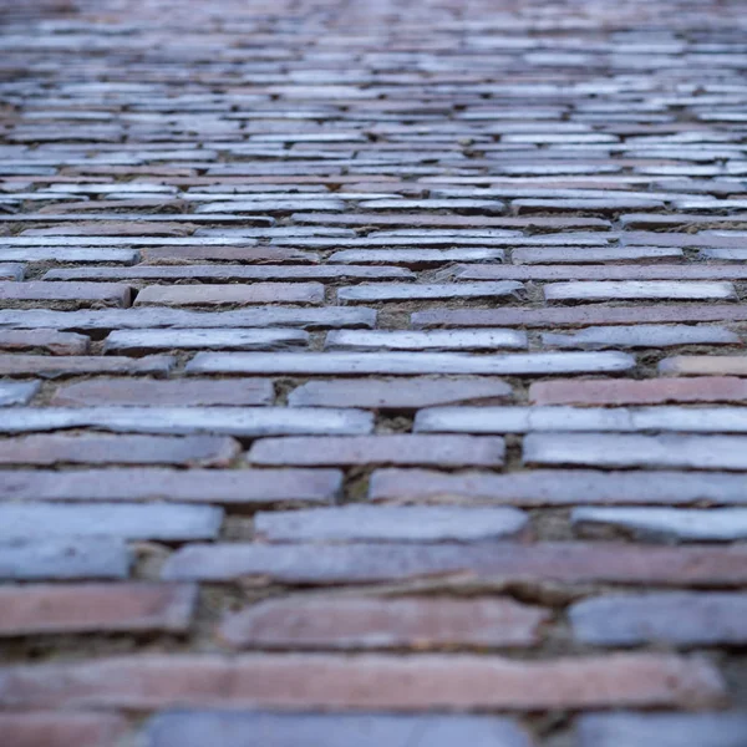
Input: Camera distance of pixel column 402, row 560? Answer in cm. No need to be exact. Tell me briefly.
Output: Estimated at 47 cm.
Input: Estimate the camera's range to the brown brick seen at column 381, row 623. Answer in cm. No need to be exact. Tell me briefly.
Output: Close to 45 cm.
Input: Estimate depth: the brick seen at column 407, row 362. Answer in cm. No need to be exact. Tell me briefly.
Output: Around 58 cm.
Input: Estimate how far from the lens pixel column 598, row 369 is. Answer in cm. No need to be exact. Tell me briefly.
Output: Approximately 57 cm.
